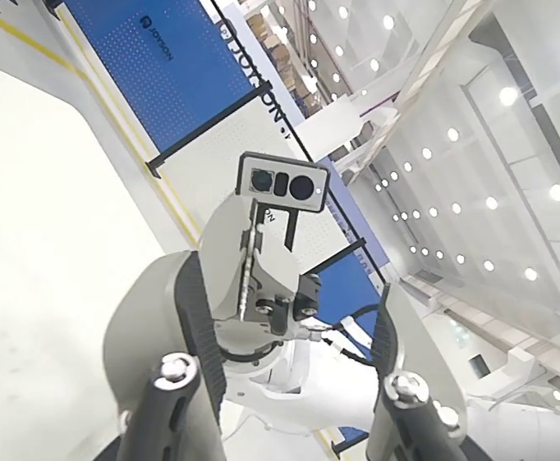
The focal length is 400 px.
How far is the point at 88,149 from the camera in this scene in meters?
0.660

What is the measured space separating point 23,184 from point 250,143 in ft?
9.157

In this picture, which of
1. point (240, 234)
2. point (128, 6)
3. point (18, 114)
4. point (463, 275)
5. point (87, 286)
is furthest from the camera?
point (463, 275)

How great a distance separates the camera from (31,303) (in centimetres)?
35.5

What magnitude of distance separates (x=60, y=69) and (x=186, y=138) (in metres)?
0.909

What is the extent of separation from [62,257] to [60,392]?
16.5cm

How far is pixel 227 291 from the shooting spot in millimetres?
213

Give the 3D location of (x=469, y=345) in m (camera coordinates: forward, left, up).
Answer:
(6.876, -3.529, -2.111)

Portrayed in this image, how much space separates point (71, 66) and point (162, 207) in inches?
44.44

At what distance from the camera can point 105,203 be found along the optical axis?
24.15 inches

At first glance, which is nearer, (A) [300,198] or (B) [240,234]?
(B) [240,234]

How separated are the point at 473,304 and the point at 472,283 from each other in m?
0.429

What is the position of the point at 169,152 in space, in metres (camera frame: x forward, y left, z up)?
(3.221, 0.855, 0.600)

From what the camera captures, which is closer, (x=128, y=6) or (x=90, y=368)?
(x=90, y=368)

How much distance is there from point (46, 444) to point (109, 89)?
348.6 centimetres

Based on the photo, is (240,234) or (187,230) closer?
(240,234)

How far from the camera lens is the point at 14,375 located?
29.3cm

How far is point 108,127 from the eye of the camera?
9.671 ft

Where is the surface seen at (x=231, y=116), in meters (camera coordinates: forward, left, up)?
(3.178, 0.368, 0.861)

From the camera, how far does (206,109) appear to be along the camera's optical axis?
318.3 centimetres

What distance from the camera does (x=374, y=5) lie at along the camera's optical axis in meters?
6.360

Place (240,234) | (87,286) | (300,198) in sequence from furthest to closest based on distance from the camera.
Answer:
(87,286) → (300,198) → (240,234)

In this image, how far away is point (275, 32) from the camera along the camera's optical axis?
24.149 ft
